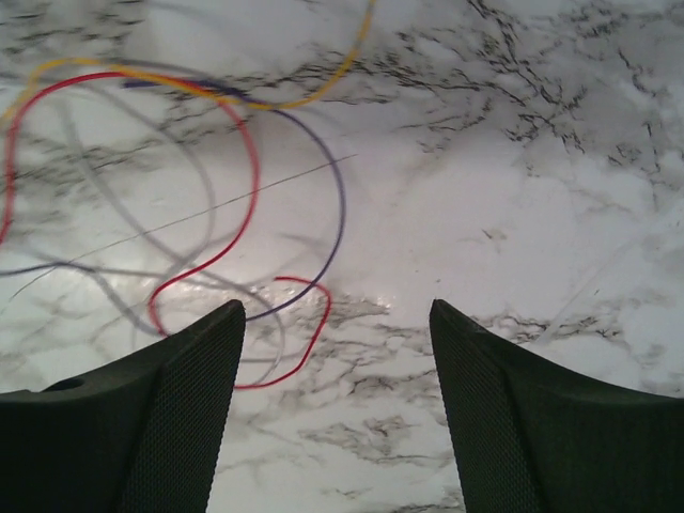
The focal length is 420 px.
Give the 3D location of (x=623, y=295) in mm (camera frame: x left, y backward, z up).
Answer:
(-158, -235, -21)

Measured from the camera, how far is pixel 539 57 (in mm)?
179

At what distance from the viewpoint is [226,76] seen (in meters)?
0.17

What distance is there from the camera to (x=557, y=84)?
0.18 metres

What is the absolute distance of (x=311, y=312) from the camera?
0.22 meters

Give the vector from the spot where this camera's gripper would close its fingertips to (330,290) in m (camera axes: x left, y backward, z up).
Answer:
(0.001, -0.071, 0.002)

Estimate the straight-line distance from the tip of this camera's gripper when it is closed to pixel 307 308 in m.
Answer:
0.08

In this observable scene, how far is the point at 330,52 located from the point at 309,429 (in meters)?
0.21

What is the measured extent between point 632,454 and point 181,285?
200mm

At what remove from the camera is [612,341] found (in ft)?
0.82

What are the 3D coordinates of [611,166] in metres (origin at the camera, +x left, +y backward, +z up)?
(-0.130, -0.202, 0.045)

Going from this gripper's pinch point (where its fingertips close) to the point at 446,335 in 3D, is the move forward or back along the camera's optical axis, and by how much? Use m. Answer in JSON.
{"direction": "back", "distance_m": 0.023}

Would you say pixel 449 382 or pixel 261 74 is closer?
pixel 449 382

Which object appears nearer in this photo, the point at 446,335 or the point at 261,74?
the point at 446,335

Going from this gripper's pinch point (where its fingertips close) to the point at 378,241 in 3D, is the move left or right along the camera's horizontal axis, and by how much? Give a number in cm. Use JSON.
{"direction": "right", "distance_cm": 2.3}

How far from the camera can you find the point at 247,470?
27.1 cm

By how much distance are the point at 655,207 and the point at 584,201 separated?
40 millimetres

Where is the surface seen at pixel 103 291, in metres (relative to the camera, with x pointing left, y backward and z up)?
(0.121, -0.210, -0.016)

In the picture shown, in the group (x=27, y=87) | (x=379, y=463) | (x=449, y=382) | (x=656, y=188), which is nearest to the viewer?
(x=449, y=382)

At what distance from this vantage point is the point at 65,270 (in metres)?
0.20

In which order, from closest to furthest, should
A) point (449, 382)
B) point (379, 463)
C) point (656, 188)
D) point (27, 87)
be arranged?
point (449, 382), point (27, 87), point (656, 188), point (379, 463)

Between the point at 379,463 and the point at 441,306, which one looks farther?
the point at 379,463

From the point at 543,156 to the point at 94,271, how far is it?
8.84 inches

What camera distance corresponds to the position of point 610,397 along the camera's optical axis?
0.211 feet

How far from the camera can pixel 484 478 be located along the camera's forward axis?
0.09 metres

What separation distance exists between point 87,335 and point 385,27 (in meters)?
0.21

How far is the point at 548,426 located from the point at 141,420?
0.07 metres
